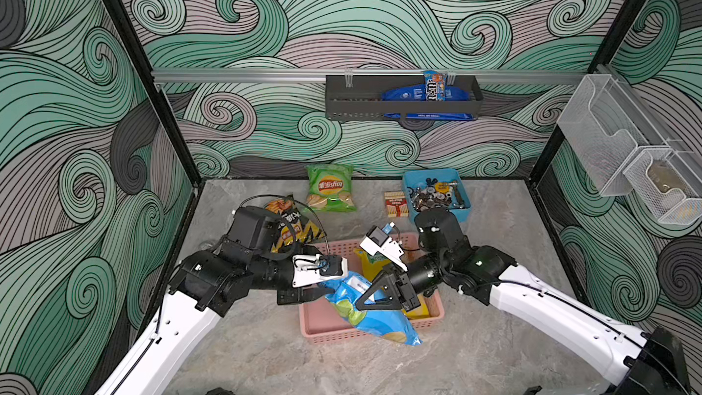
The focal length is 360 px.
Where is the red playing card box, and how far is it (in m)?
(397, 206), 1.135 m
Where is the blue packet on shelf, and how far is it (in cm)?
(410, 92), 94.9 cm
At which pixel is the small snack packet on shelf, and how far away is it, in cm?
(435, 81), 92.4 cm
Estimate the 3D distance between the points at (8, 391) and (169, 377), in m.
0.389
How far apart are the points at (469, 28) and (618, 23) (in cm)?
34.8
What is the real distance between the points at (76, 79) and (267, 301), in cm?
65.3
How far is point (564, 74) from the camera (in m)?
0.972
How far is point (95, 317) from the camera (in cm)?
79.0
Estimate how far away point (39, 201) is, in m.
0.646
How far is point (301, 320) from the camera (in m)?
0.825
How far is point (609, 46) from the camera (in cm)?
89.3
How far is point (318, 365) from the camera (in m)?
0.839
